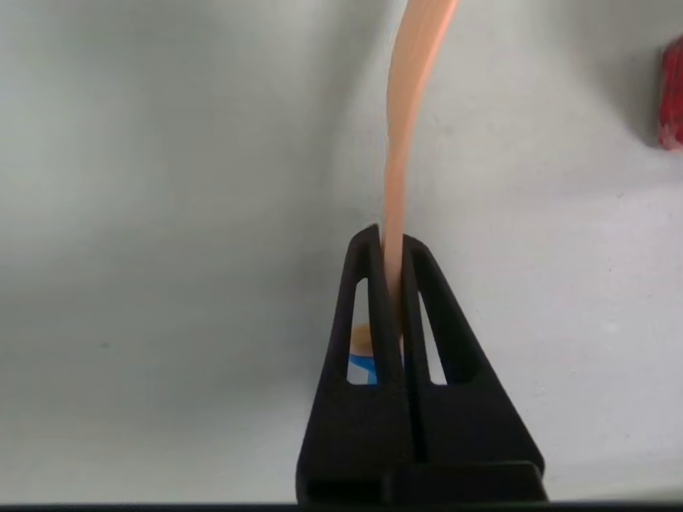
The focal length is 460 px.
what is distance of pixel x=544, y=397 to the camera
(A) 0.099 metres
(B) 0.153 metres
(B)
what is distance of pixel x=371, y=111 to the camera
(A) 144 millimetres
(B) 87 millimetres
(A)
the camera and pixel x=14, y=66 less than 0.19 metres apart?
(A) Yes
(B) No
(A)
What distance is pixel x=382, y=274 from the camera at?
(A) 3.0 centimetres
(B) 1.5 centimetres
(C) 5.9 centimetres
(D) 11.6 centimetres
(D)
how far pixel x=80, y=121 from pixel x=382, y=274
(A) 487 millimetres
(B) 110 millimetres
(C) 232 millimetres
(B)
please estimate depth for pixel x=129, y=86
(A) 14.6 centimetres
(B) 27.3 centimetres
(A)
